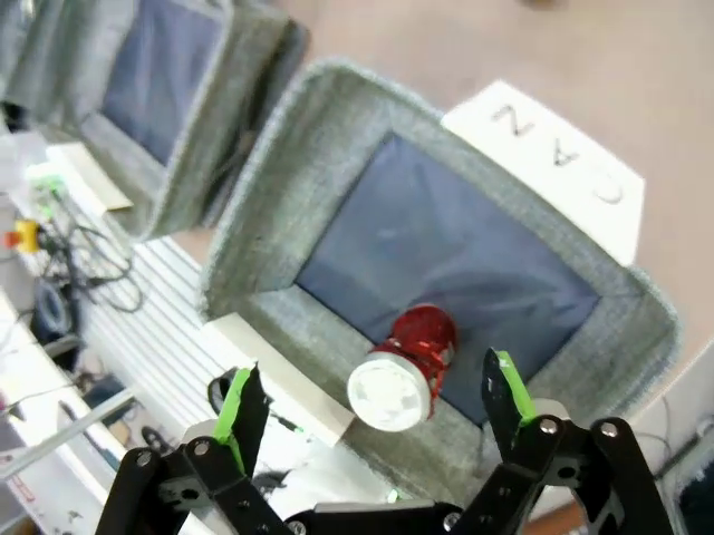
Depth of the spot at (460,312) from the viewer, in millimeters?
Close to 325 millimeters.
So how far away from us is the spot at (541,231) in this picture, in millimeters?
About 281 millimeters.
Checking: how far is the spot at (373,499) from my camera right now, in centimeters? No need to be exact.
It's roughly 42 centimeters from the lens.
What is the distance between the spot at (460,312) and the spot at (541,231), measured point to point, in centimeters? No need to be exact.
approx 9 centimeters
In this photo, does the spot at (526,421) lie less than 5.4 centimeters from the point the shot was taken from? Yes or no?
No
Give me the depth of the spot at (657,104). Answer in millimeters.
Its depth is about 232 millimeters.
